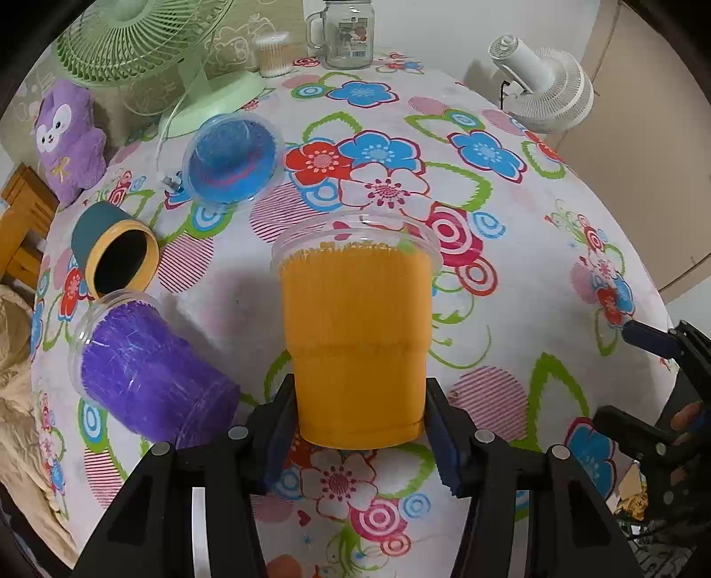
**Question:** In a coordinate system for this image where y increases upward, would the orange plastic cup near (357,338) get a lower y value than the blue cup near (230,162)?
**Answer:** yes

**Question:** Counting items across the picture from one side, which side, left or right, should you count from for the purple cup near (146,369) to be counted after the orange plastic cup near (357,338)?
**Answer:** right

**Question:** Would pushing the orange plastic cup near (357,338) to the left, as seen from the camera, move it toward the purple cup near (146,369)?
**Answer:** yes

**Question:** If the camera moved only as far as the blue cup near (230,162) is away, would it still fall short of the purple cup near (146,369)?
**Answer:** no

